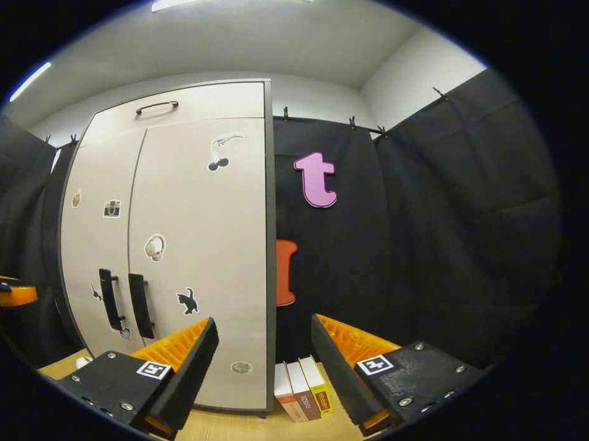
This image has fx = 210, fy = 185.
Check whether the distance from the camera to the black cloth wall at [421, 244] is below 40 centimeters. No.
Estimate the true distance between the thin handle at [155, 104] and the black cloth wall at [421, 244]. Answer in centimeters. 109.2 centimeters.
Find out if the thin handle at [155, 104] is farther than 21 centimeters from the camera Yes.
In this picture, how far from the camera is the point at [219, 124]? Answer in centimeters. 33.5 centimeters.
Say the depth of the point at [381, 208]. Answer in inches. 37.4 inches.
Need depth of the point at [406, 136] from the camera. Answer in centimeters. 86.1 centimeters.
